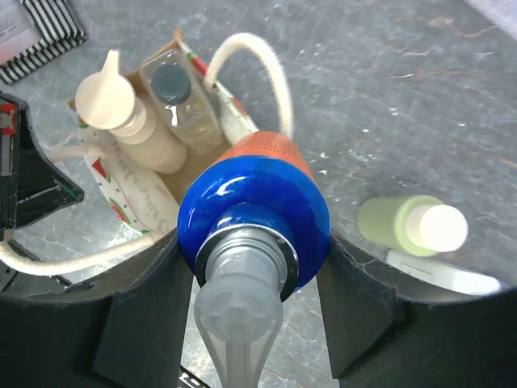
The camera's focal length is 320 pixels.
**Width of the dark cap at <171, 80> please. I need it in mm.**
Something like 35mm.

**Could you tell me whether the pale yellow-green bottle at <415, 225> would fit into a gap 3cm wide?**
no

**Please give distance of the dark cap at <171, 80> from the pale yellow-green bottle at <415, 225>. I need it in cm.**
That's roughly 27.9cm.

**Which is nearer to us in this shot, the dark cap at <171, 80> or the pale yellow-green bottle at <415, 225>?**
The dark cap.

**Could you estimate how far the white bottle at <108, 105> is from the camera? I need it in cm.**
It's roughly 25.4cm from the lens.

